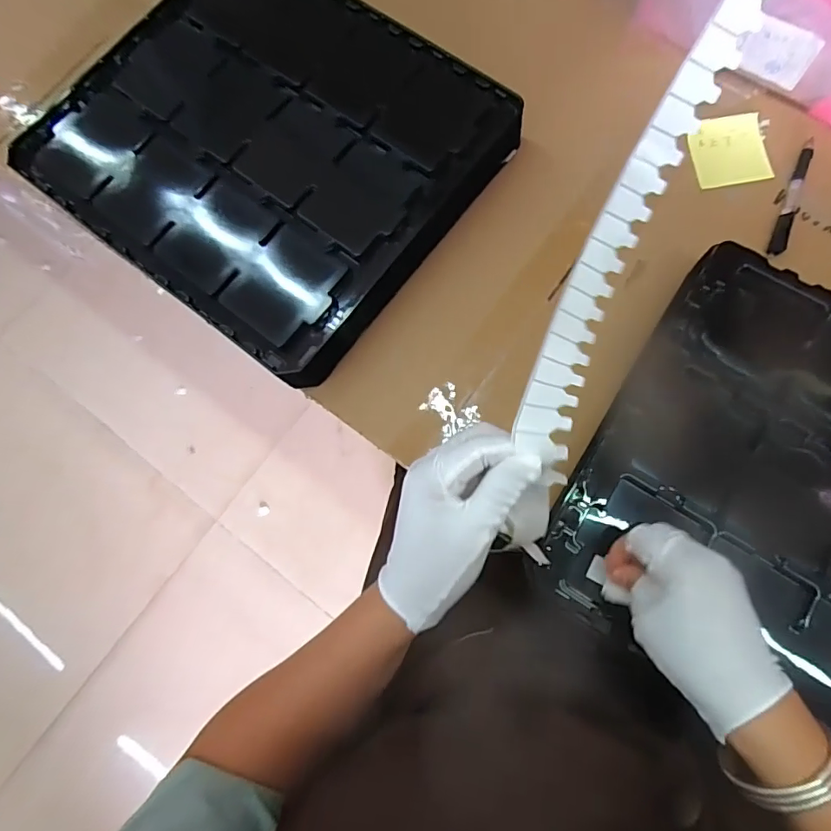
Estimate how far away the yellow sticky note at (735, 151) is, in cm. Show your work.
Opposite edges: (689, 157), (764, 144)
Real size across the view ≈ 7.9 cm
Size in the image = √((764 − 689)² + (157 − 144)²) = 76 px
Focal length ≈ 500 px
Distance from the camera = focal length × real size ÷ size in the image = 500 × 7.9 ÷ 76 = 52.0 cm
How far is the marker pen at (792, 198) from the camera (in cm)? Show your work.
Opposite edges: (806, 143), (776, 257)
Real size across the view ≈ 11.6 cm
Size in the image = √((806 − 776)² + (257 − 143)²) = 118 px
Distance from the camera = focal length × real size ÷ size in the image = 500 × 11.6 ÷ 118 = 49.2 cm
